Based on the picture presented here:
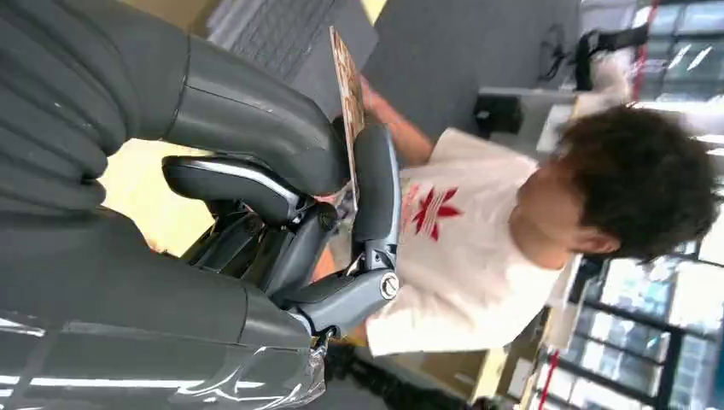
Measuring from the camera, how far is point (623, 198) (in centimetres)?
48.5

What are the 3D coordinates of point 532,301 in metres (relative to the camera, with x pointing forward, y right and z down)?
(0.680, 0.314, 0.174)

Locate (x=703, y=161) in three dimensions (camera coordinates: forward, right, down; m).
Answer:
(0.463, 0.431, -0.058)

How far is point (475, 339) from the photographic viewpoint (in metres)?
0.686

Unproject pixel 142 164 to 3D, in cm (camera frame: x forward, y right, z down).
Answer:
(41.7, -25.0, -4.9)

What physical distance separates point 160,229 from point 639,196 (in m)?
0.611

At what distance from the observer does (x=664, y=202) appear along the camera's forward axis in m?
0.473

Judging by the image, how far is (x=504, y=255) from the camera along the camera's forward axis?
0.674 m

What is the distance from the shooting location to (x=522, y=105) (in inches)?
109.00

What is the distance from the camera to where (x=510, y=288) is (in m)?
0.663

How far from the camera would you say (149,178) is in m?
0.427

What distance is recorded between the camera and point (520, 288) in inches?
26.13

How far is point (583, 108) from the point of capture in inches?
100.49
